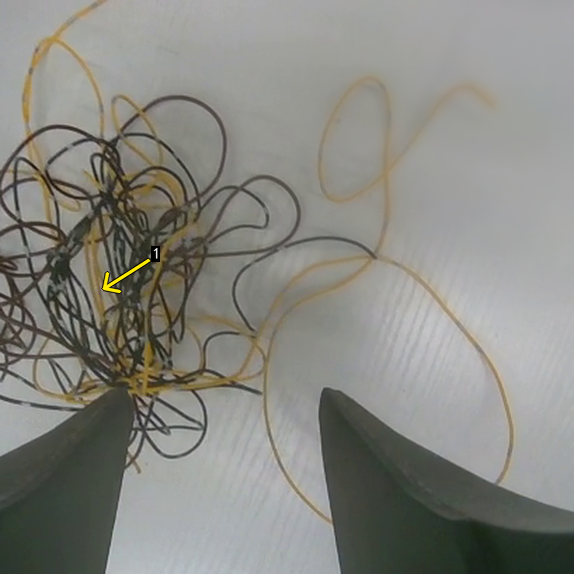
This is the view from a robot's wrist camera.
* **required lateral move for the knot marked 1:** left
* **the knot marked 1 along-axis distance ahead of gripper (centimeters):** 12.0
